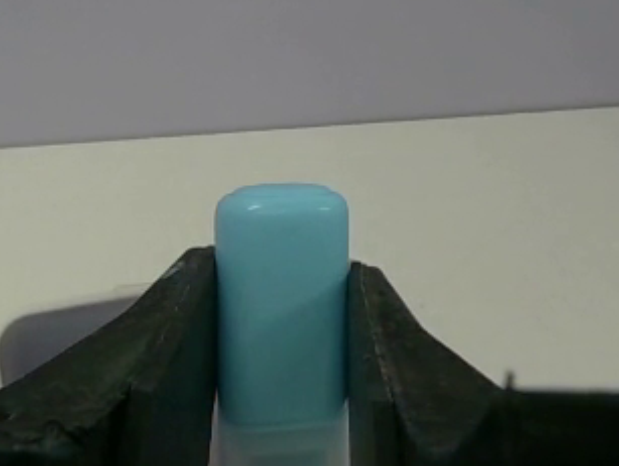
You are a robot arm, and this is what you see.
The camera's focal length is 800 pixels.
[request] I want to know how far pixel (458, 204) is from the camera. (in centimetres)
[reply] approx. 46.4 centimetres
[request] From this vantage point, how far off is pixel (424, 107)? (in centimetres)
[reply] approx. 53.4 centimetres
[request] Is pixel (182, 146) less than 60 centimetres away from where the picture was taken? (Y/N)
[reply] Y
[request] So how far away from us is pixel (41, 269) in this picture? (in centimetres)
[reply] approx. 35.1 centimetres
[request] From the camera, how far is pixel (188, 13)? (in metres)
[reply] approx. 0.399 metres
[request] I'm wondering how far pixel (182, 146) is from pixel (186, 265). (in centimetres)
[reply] approx. 31.4 centimetres
